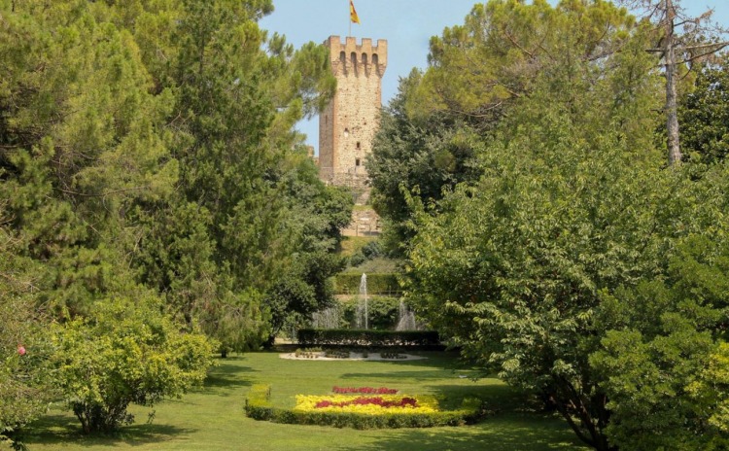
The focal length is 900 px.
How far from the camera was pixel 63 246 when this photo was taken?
49.0ft

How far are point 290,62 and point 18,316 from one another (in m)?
17.2

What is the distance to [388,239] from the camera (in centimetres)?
3722

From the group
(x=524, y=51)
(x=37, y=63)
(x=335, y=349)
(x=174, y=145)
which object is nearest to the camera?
(x=37, y=63)

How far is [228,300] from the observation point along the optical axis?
20.4 m

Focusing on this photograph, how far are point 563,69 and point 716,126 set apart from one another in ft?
22.4

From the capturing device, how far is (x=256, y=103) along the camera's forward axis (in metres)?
21.6

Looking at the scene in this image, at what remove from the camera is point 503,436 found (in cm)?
1564

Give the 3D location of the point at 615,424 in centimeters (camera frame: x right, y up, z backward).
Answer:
(304, -241, -1091)

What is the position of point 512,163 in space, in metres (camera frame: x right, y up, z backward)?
(2.13, 0.89, -12.96)

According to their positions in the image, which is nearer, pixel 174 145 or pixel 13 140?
pixel 13 140

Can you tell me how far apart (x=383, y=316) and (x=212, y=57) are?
27.0 metres

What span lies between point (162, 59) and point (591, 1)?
13744 millimetres

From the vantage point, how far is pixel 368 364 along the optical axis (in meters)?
31.6

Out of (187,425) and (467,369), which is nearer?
(187,425)

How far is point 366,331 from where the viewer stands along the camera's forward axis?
3941 cm

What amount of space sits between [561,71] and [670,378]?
594 inches

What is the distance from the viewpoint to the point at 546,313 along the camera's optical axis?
11398mm

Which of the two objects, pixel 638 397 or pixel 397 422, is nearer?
pixel 638 397

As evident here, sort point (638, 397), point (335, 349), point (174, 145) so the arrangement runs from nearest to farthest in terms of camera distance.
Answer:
point (638, 397)
point (174, 145)
point (335, 349)

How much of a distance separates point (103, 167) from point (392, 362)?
19.9 m

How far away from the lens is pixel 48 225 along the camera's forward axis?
14359mm

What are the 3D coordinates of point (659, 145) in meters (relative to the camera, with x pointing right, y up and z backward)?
(7.83, 2.13, -23.92)
